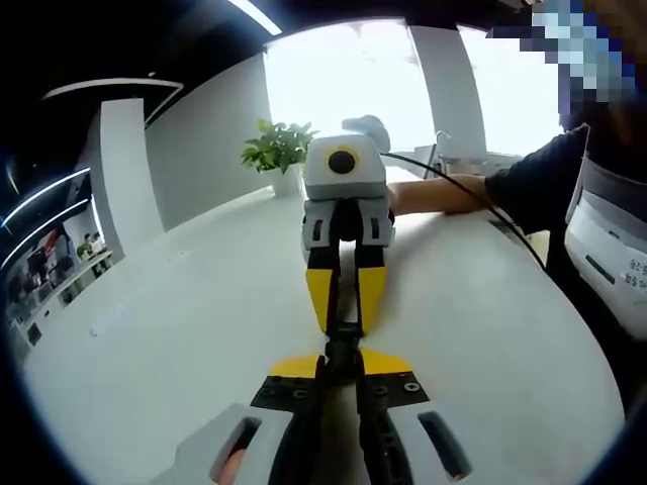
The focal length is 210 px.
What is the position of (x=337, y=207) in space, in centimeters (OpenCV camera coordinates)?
(0.3, -4.3, 19.8)

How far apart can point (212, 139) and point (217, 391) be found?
2.774m

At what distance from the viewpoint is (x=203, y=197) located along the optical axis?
7.769 feet

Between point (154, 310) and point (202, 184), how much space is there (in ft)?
8.842

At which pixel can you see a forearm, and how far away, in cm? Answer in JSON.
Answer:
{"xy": [445, 192], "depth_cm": 31.3}

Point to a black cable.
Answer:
[485,201]

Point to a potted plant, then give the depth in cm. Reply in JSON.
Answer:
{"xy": [279, 152], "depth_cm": 80.1}

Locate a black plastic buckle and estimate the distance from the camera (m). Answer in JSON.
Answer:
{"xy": [344, 344], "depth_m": 0.124}

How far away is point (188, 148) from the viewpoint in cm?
207.6

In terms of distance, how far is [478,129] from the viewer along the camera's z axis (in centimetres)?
160.5

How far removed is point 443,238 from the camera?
27.0 cm

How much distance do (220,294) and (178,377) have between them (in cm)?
12.7

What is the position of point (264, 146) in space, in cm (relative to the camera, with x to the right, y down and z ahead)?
(-29.3, -45.7, 79.3)

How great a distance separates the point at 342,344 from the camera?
12.3 centimetres

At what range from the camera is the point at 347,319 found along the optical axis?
0.169 m

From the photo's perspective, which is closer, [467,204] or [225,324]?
[225,324]

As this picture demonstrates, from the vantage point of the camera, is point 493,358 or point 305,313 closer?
point 493,358

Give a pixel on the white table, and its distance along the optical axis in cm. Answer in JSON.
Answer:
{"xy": [182, 334], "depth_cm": 17.1}

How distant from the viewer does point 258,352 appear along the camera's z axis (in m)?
0.148

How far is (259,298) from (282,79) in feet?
8.342

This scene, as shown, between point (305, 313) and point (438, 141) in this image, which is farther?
point (438, 141)

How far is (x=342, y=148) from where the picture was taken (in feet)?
0.508
